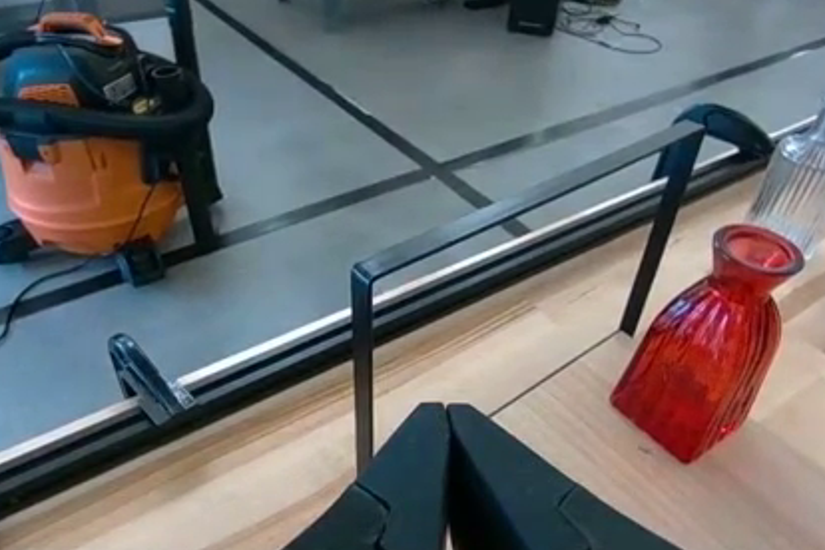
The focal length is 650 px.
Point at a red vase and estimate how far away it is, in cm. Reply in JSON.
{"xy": [692, 381], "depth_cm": 30.9}
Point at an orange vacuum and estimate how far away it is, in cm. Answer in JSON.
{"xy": [98, 114], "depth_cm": 153.1}
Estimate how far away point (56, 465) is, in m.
0.351
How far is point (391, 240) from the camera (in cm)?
201.4
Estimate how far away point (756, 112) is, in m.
2.829
